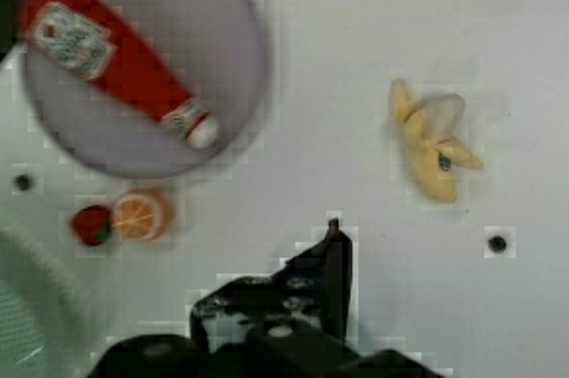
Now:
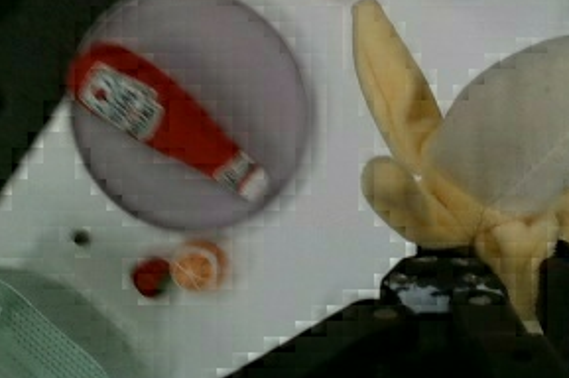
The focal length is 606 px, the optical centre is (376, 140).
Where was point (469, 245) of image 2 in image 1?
moved
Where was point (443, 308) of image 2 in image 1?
on the gripper
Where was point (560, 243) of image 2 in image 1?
on the gripper
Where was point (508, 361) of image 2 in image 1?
on the gripper
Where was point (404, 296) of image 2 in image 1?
on the gripper
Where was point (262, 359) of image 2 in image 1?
on the gripper
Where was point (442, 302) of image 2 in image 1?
on the gripper
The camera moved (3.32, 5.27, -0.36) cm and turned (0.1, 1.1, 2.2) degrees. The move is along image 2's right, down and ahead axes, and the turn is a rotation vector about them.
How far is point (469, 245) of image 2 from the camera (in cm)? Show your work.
Match in image 1: it moved, so can't triangulate
Depth ≈ 15.7 cm
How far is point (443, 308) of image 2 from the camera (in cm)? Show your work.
Match in image 1: it moves with the camera, so can't triangulate
Depth ≈ 11.1 cm
